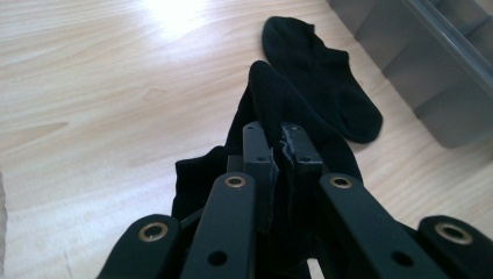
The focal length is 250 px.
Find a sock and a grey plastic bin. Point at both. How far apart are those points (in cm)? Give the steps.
Sock: pixel (312, 65), depth ≈ 27.6 cm
Grey plastic bin: pixel (424, 38), depth ≈ 24.3 cm
Offset across the image ≈ 10.3 cm
Depth offset = 27.6 − 24.3 = 3.3 cm
Distance = √(offset across the image² + depth offset²) = √(10.3² + 3.3²) = 10.8 cm
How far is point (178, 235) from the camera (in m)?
0.059
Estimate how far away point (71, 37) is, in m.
0.239
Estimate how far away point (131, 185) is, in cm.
19.5
